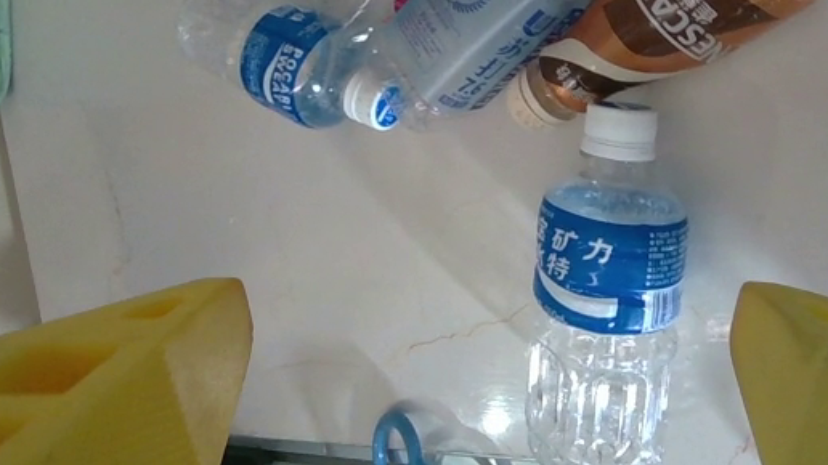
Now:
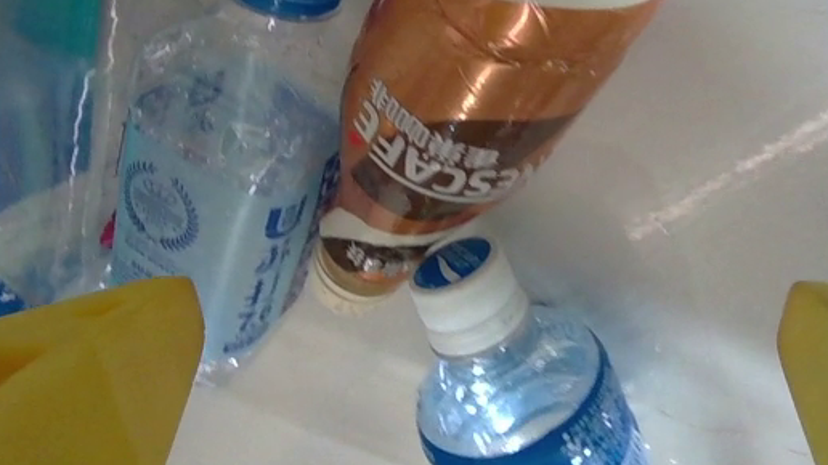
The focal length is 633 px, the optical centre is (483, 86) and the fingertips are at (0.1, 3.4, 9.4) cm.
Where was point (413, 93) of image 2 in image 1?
out of view
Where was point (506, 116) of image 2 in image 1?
out of view
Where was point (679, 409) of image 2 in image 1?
[707, 313]
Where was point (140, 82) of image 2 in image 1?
out of view
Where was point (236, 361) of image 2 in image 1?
[437, 113]
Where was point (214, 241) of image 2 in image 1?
[491, 15]
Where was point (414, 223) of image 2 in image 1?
[629, 56]
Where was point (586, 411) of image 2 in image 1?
[669, 231]
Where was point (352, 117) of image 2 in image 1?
out of view
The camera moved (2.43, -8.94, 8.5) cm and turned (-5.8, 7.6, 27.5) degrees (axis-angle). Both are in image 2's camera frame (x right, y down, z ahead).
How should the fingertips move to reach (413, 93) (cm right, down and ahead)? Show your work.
Match in image 1: out of view, so can't triangulate
Estimated depth ≈ 13.4 cm
Right of the camera = (x - centre x) × depth / focal length = (413 - 483) × 13.4 / 633 = -1.5 cm
Down from the camera = (y - centre y) × depth / focal length = (93 - 86) × 13.4 / 633 = 0.1 cm
Offset = (right, down, depth) - fingertips = (-1.5, 0.1, 13.4) - (0.1, 3.4, 9.4) = (-1.6, -3.3, 4.0) cm
Would the fingertips close on that exact spot? no
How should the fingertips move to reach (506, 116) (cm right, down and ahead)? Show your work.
Match in image 1: out of view, so can't triangulate
Estimated depth ≈ 13.1 cm
Right of the camera = (x - centre x) × depth / focal length = (506 - 483) × 13.1 / 633 = 0.5 cm
Down from the camera = (y - centre y) × depth / focal length = (116 - 86) × 13.1 / 633 = 0.6 cm
Offset = (right, down, depth) - fingertips = (0.5, 0.6, 13.1) - (0.1, 3.4, 9.4) = (0.4, -2.8, 3.7) cm
Would the fingertips close on that exact spot? no
